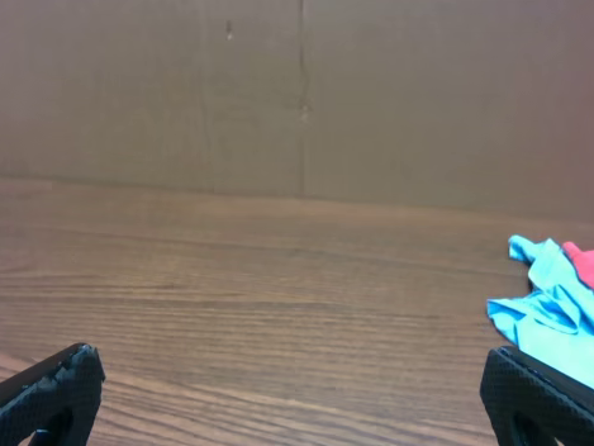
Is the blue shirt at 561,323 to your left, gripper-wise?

Nope.

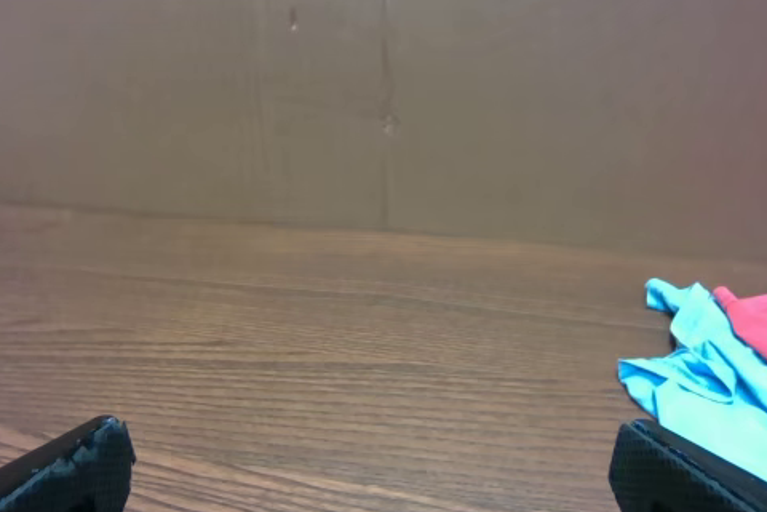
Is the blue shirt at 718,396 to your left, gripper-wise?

Nope.

